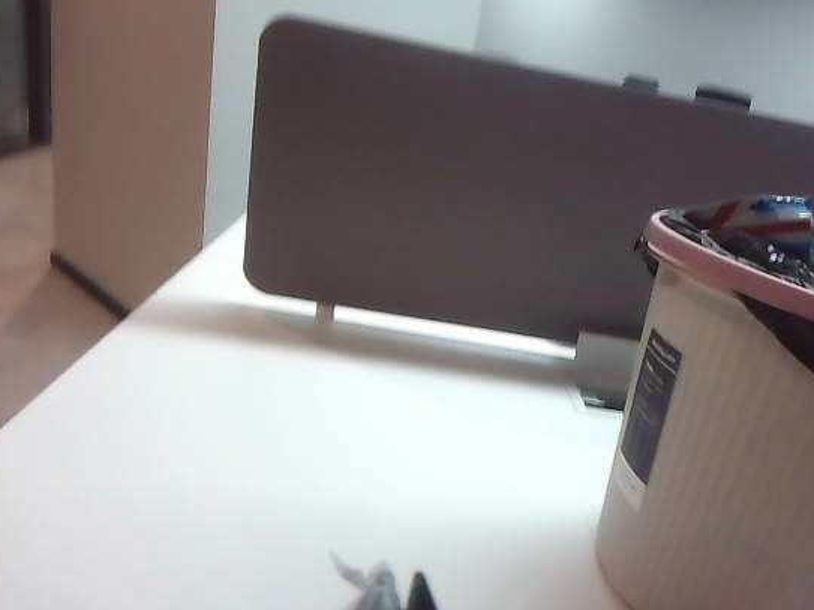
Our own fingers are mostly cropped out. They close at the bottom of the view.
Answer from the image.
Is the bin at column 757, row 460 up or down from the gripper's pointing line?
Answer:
down
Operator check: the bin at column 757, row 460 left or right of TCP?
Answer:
right
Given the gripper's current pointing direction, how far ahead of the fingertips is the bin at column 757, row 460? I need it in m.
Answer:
0.241 metres
